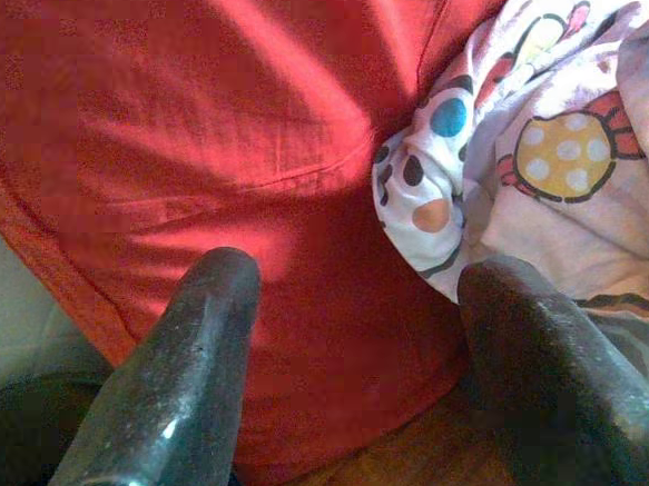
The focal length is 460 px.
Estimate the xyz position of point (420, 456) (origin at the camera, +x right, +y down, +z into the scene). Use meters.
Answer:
(0.127, 0.286, 0.590)

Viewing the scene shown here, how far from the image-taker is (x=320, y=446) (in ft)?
1.724

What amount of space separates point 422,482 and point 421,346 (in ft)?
0.624

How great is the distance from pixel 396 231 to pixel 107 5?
0.219m

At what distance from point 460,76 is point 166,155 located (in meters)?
0.204

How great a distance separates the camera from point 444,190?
30.8 cm

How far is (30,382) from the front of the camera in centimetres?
41.5

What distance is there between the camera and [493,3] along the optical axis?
0.340 m

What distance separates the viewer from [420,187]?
1.000 feet

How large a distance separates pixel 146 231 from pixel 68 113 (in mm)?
79

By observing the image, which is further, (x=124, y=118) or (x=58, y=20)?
(x=124, y=118)

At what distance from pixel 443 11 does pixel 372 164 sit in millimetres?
110

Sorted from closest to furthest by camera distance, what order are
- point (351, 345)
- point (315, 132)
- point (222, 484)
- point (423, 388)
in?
point (222, 484) → point (315, 132) → point (351, 345) → point (423, 388)

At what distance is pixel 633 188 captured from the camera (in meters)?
0.263

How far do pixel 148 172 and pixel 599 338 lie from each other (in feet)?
0.647

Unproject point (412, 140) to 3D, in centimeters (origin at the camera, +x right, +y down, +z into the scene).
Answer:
(6.0, -7.0, 30.9)

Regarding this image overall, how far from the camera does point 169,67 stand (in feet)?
0.583

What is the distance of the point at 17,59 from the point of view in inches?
6.10

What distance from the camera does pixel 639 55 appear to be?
26.9 cm

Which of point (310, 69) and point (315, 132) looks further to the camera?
point (315, 132)

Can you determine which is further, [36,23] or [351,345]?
[351,345]

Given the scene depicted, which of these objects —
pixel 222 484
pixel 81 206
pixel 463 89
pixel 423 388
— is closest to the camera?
pixel 222 484

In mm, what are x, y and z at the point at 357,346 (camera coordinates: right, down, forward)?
(33, 106, 455)
